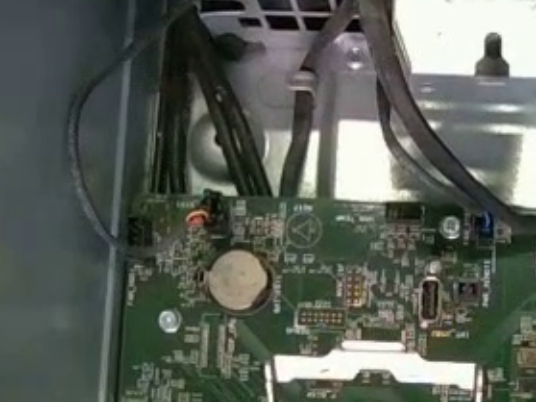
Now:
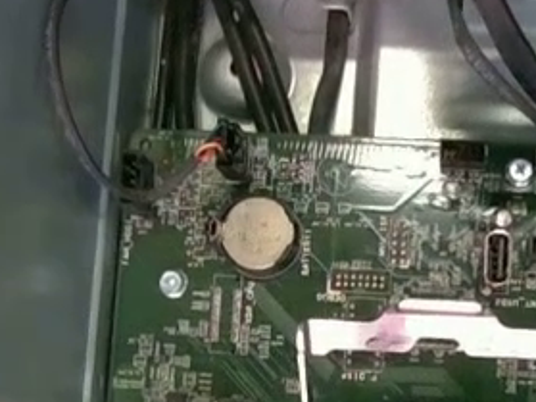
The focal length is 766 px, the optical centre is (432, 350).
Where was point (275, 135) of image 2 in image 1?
[252, 198]
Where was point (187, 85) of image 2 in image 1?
[179, 154]
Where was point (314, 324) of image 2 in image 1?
[278, 359]
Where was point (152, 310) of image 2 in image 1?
[153, 342]
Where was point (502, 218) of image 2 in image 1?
[434, 266]
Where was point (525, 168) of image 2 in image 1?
[455, 224]
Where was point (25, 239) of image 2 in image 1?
[54, 293]
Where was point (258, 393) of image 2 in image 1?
out of view
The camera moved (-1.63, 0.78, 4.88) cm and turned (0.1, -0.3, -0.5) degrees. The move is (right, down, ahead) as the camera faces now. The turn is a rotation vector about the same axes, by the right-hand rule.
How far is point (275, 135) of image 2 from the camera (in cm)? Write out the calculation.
Same point in image 1: (252, 198)
Lens distortion: small
Corrected for the turn = (252, 198) rotated by (-0.1, 0.3, 0.5) degrees = (258, 198)
Parallax in y = 198 - 135 = 63 px
Pixels from centre = 198 - 350 = -152 px
Depth = (focal length * move down - pixels from centre * move ahead) / parallax = (766 * 0.78 - (-152) * 4.88) / 63 = (597.48 - (-741.76)) / 63 = 1339.24 / 63 = 21.3 cm
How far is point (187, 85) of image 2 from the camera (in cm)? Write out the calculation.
Same point in image 1: (179, 154)
Lens distortion: small
Corrected for the turn = (179, 154) rotated by (-0.1, 0.3, 0.5) degrees = (185, 154)
Parallax in y = 154 - 85 = 69 px
Pixels from centre = 154 - 350 = -196 px
Depth = (focal length * move down - pixels from centre * move ahead) / parallax = (766 * 0.78 - (-196) * 4.88) / 69 = (597.48 - (-956.48)) / 69 = 1553.96 / 69 = 22.5 cm
